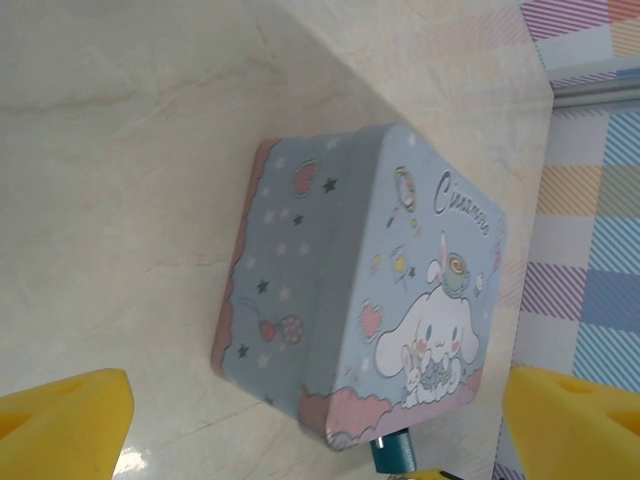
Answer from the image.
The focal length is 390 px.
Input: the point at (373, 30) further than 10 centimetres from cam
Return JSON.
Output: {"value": true}
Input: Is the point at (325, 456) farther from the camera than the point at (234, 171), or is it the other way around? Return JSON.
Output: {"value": "point at (325, 456)"}
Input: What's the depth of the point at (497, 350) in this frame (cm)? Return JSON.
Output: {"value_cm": 55.3}
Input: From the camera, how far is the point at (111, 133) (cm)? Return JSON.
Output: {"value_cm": 14.5}
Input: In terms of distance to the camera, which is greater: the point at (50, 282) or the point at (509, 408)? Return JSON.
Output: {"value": "point at (50, 282)"}
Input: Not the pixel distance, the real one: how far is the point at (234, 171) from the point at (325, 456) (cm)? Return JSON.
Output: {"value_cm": 20.4}
